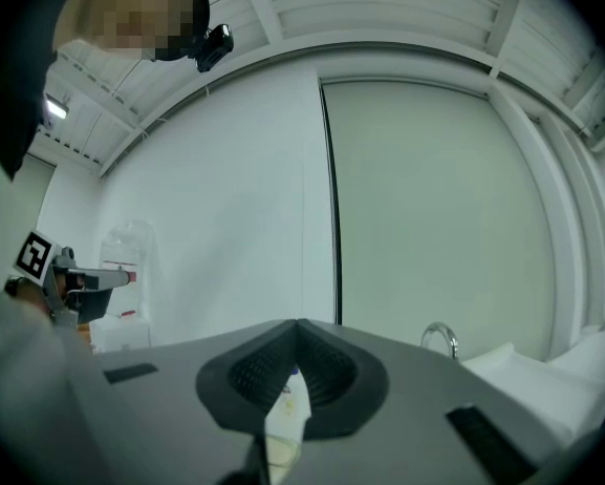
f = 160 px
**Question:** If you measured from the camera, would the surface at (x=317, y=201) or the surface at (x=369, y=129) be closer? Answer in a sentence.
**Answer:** Weighing the surface at (x=317, y=201) against the surface at (x=369, y=129) for camera distance, the nearer is the surface at (x=317, y=201).

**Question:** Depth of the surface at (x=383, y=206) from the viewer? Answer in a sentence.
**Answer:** The surface at (x=383, y=206) has a depth from the camera of 0.642 metres.

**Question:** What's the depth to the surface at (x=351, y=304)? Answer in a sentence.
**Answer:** The image puts the surface at (x=351, y=304) at a depth of 0.590 metres.

